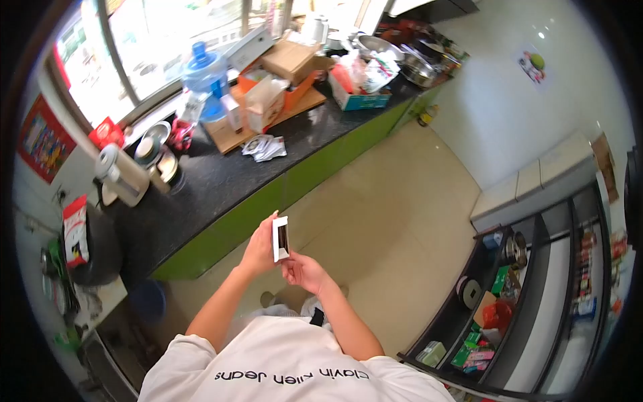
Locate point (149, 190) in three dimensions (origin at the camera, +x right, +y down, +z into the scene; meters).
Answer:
(-0.735, -0.041, 0.653)

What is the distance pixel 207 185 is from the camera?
0.70 metres

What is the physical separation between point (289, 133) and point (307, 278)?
2.029 ft

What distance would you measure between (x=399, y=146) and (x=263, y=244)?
6.293 feet

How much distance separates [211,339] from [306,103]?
97.0 centimetres

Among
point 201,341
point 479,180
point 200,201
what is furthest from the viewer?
point 479,180

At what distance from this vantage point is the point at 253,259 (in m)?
0.42

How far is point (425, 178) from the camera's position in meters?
1.86

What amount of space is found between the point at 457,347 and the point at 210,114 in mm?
1901

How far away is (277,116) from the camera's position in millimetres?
807

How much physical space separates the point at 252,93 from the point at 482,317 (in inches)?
69.14

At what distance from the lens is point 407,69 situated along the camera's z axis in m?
1.22

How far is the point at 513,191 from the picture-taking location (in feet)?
4.60

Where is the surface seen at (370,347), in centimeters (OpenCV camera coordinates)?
(10.4, 31.6, 35.4)

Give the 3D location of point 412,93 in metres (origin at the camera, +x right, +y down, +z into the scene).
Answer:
(0.729, -0.870, 1.391)

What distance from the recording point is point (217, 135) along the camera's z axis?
748 millimetres

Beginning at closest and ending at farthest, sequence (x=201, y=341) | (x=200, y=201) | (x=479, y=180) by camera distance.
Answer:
(x=201, y=341)
(x=200, y=201)
(x=479, y=180)

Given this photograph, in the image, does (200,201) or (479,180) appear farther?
(479,180)

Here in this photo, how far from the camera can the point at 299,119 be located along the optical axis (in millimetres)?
912

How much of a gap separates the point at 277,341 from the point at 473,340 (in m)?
1.30

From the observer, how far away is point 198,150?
2.475 ft

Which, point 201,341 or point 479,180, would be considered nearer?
point 201,341
